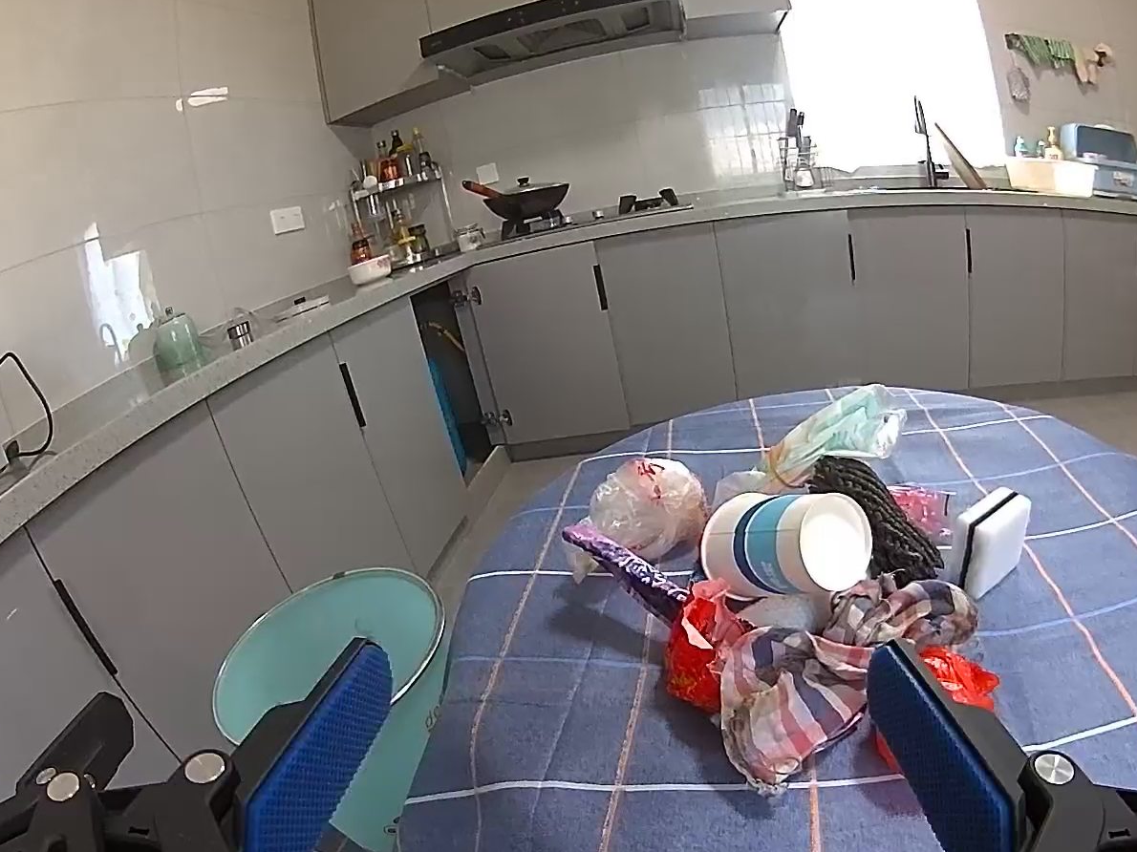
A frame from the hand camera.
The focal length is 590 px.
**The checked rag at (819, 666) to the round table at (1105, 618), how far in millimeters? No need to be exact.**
199 millimeters

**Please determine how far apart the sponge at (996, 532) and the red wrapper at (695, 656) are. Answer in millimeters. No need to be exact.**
196 millimeters

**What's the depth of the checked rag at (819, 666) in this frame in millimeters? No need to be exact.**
275 millimeters

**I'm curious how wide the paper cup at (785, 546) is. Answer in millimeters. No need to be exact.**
54 millimeters

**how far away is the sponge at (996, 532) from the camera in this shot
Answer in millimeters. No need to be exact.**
302 millimeters

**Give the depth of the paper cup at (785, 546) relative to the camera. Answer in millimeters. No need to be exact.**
297 millimeters

